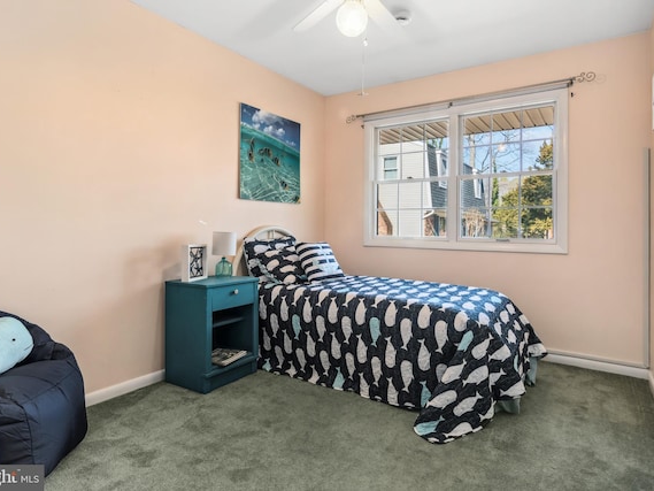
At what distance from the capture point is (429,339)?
233 cm

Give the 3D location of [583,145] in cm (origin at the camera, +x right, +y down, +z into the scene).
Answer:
(200, -78, 314)

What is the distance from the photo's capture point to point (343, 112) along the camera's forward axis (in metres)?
4.37

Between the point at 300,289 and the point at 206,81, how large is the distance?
5.79ft

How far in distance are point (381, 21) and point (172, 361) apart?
2.77 metres

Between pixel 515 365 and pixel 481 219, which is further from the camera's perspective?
pixel 481 219

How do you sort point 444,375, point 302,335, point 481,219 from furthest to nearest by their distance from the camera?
point 481,219
point 302,335
point 444,375

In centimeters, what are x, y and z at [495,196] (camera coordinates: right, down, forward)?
(151, -44, 359)

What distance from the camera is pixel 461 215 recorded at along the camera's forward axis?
3.74 m

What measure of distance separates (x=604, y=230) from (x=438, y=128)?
1679 mm

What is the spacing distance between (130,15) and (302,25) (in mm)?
1162

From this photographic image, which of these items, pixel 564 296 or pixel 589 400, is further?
pixel 564 296

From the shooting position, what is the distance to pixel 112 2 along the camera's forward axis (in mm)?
2533

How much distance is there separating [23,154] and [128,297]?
100 cm

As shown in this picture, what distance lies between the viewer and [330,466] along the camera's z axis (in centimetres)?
181

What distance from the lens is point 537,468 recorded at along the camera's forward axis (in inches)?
70.3

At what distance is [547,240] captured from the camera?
3.32m

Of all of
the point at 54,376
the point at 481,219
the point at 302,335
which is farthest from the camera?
the point at 481,219

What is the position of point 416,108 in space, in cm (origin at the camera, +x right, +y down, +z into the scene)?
(87, -132, 390)

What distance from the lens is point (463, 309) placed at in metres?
2.32

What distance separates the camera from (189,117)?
9.91 ft

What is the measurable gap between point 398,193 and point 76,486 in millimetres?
3414

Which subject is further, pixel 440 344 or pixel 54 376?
pixel 440 344
